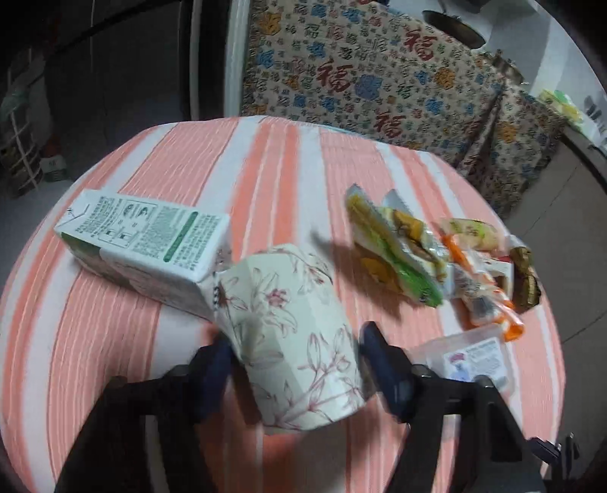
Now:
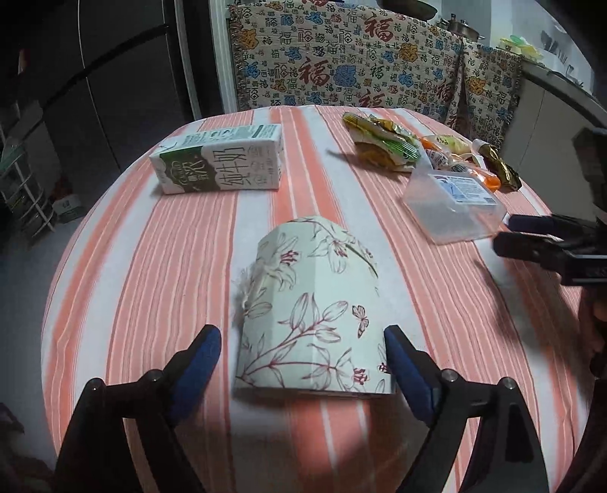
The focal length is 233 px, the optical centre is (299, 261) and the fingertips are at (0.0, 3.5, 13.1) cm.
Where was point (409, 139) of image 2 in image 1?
[436, 263]
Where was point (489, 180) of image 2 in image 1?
[512, 327]
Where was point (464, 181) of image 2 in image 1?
[484, 352]
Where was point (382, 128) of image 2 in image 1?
[403, 240]
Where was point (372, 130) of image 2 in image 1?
[388, 241]
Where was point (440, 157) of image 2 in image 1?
[465, 280]
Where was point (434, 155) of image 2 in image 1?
[460, 277]
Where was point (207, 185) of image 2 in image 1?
[123, 283]
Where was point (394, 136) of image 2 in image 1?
[418, 261]
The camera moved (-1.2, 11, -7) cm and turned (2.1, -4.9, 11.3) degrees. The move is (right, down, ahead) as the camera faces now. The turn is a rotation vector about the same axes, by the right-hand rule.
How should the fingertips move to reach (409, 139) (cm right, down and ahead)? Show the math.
Same point in image 1: (436, 263)
Lens distortion: too large to triangulate
Estimated depth ~ 19.1 cm
Right of the camera ~ 11.0 cm
Down from the camera ~ -12.2 cm
Offset = (right, down, depth) - fingertips = (11.0, -12.2, 19.1) - (0.0, 3.5, 13.1) = (11.0, -15.7, 6.0) cm
Would the fingertips close on that exact spot? no
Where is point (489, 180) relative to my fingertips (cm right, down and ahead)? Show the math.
Same point in image 1: (512, 327)
Lens distortion: too large to triangulate
Estimated depth ~ 17.8 cm
Right of the camera ~ 20.6 cm
Down from the camera ~ -8.8 cm
Offset = (right, down, depth) - fingertips = (20.6, -8.8, 17.8) - (0.0, 3.5, 13.1) = (20.6, -12.3, 4.7) cm
Would the fingertips close on that exact spot? no
